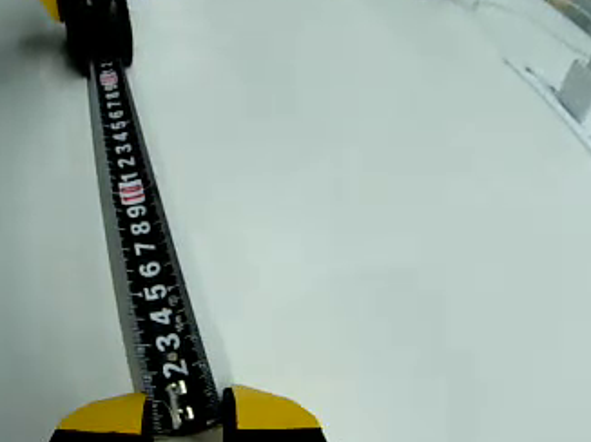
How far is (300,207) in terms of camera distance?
18.7 centimetres

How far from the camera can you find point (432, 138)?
236 mm

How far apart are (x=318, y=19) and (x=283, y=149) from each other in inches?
6.88

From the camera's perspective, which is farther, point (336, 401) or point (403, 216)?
point (403, 216)

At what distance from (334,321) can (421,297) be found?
4.5 centimetres

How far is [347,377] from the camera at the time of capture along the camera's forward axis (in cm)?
14.4

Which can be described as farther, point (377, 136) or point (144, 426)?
point (377, 136)

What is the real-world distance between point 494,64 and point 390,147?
0.213 metres

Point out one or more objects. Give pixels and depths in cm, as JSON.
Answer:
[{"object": "blade", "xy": [138, 232], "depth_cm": 14.8}]

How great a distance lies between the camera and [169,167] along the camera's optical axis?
0.615ft

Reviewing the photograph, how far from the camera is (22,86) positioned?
0.215 metres

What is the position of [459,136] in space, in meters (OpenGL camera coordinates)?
(0.115, 0.054, -0.244)

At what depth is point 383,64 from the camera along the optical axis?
0.279 meters

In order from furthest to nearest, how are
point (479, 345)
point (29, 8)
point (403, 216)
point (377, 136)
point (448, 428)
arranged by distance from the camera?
point (29, 8)
point (377, 136)
point (403, 216)
point (479, 345)
point (448, 428)

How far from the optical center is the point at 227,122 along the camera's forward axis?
0.700ft

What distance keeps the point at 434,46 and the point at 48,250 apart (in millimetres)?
347

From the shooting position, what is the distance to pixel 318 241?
6.99 inches

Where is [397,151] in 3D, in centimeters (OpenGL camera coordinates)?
(6.2, 4.0, -22.2)
